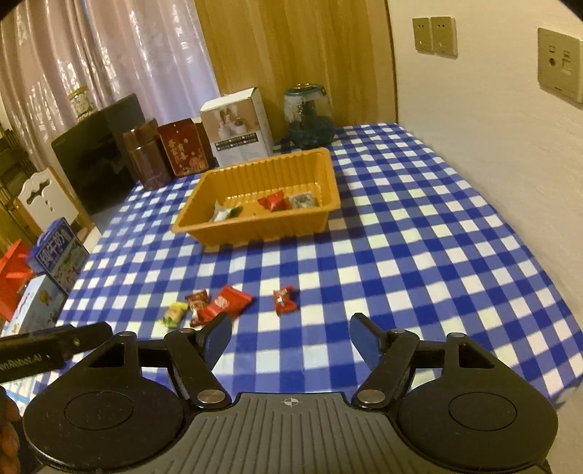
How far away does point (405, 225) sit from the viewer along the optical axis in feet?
1.34

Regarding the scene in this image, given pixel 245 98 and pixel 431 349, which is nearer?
pixel 431 349

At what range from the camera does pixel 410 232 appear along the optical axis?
0.39 m

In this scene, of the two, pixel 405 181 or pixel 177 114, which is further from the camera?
pixel 177 114

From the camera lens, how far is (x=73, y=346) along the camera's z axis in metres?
0.14

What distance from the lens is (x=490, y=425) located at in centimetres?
3.8

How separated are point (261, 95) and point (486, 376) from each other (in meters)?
0.78

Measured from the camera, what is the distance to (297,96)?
57.6cm

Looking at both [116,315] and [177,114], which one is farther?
[177,114]

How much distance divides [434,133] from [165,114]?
1.49m

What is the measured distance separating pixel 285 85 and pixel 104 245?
0.63m

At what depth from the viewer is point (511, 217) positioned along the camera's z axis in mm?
352

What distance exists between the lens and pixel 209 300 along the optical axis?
379mm

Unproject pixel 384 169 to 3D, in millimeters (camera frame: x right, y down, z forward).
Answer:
(199, -177, 540)

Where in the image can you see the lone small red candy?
(284, 299)

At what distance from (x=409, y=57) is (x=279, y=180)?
1.586ft

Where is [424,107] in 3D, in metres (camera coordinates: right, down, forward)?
(0.334, -0.365, 0.553)

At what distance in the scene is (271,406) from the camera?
5.5 centimetres
